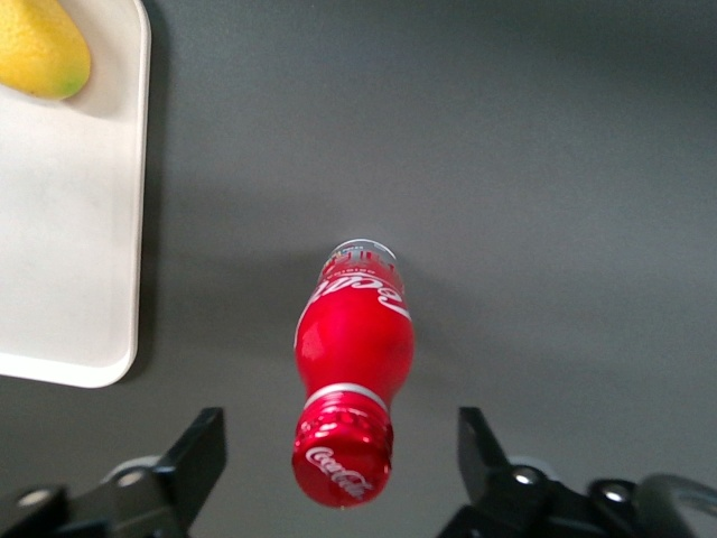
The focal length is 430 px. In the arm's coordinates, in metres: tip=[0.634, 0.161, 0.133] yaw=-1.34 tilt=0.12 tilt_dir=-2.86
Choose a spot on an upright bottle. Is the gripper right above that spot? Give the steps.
Upright bottle: at (351, 376)
Where the gripper would land: (336, 417)
Offset right in the picture ≈ 0.006 m
Offset up in the picture ≈ 0.023 m
Picture right, in the arm's axes = (cos(yaw), sin(yaw)) = (cos(-1.34), sin(-1.34)) = (0.229, -0.973)
Picture up, in the arm's axes = (-sin(yaw), cos(yaw)) = (0.973, 0.229)
Move = offset right * picture right + offset up * picture up = 0.006 * (0.229, -0.973) + 0.023 * (0.973, 0.229) = (0.024, -0.001) m
Target = tip + move = (0.634, 0.161) + (0.024, -0.001) = (0.658, 0.160) m
Distance to move = sqrt(0.024^2 + (-0.001)^2) = 0.024 m
Lined up (within 0.02 m)? 0.024 >= 0.02, so no
